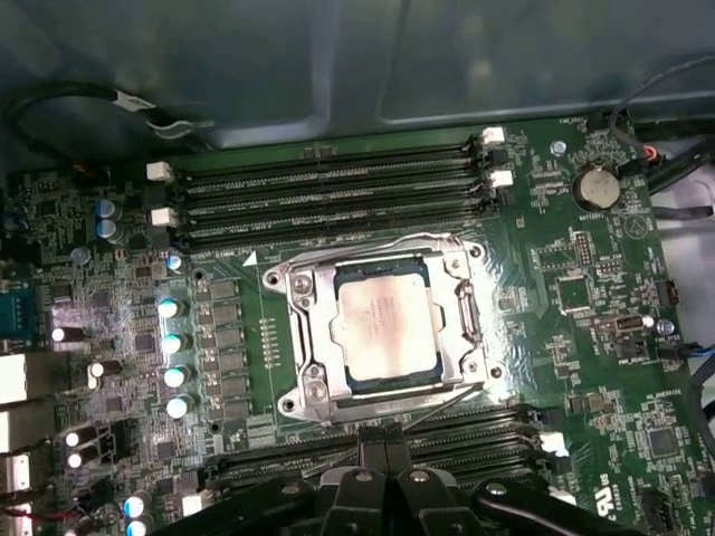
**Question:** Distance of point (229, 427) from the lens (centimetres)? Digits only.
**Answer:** 19

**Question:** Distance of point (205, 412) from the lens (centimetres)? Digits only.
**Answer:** 19

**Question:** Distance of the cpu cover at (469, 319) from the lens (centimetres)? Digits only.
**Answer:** 20

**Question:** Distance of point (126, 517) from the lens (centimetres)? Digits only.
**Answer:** 18

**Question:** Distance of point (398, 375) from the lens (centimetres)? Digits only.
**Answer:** 19

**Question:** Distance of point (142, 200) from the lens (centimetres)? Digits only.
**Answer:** 20

